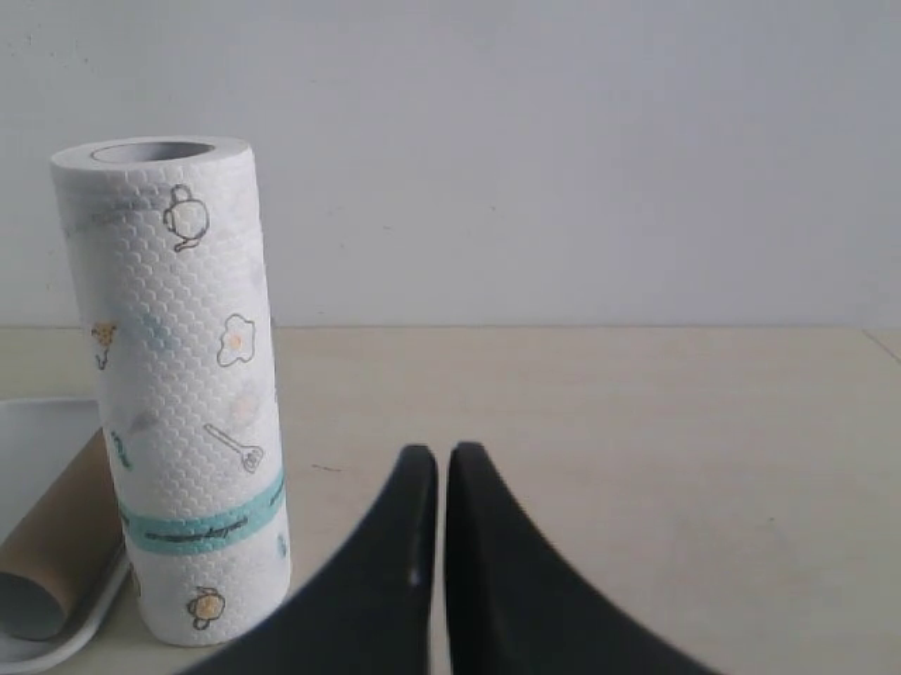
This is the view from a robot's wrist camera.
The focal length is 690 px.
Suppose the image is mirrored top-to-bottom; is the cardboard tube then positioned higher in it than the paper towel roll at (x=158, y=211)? Yes.
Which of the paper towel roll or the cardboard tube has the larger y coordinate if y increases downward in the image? The cardboard tube.
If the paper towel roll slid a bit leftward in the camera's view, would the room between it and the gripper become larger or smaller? Larger.
